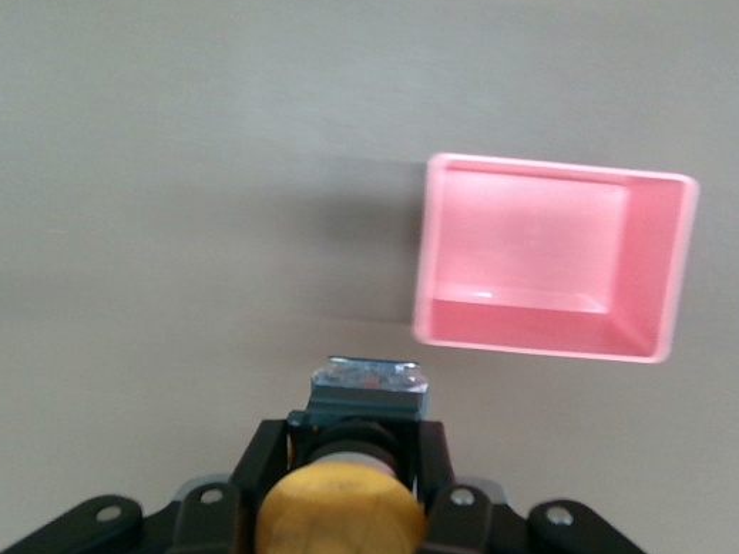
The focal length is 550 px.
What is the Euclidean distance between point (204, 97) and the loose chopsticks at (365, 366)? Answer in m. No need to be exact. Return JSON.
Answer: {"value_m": null}
Work out how far point (644, 104) is from the empty pink-red box at (544, 331). Answer in m. No need to be exact. Return JSON.
Answer: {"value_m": 0.16}
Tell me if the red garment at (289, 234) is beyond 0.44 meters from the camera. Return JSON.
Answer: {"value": null}
